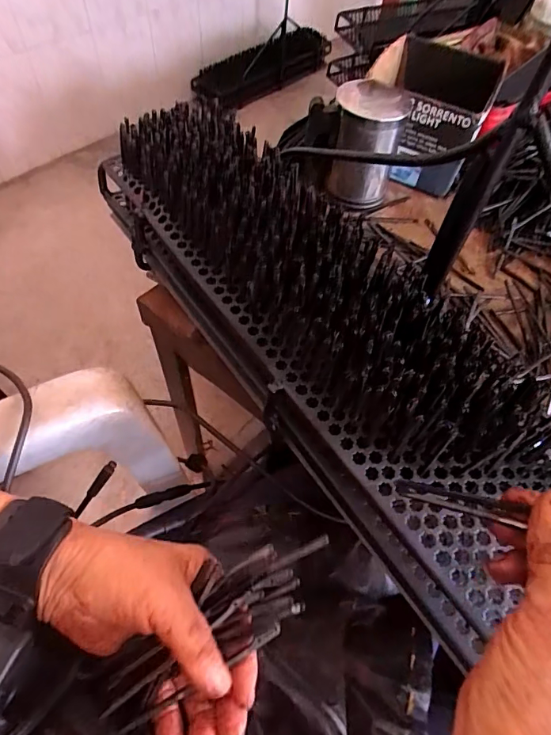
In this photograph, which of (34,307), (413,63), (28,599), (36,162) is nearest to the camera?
(28,599)

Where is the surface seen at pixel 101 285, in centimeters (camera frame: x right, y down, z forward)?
(-46.5, -21.9, 122.6)

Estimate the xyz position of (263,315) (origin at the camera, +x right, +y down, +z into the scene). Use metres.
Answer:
(-0.009, -0.039, 0.343)

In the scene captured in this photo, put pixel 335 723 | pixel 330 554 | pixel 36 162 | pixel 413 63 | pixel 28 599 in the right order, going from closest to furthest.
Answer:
pixel 28 599, pixel 335 723, pixel 330 554, pixel 413 63, pixel 36 162

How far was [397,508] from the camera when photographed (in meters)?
0.269

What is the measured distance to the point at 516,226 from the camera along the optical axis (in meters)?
0.541

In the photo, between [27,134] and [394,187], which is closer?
[394,187]

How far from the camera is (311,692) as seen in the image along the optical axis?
0.904 ft

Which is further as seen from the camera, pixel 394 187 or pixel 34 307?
pixel 34 307

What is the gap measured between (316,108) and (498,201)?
25.6 centimetres

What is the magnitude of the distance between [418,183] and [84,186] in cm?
109.4

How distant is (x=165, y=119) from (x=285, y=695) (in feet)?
1.534

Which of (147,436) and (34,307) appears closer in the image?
(147,436)

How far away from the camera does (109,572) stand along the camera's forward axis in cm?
23.2

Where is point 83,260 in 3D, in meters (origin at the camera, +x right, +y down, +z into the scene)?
(-0.521, -0.289, 1.245)

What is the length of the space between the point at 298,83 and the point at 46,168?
3.275ft

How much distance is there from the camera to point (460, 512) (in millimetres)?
266

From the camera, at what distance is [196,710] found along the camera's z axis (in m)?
0.251

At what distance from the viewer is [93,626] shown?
9.36 inches

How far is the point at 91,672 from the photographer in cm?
24.9

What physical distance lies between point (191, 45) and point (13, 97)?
684mm

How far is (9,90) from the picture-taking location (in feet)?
3.864

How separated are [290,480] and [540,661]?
0.277 m
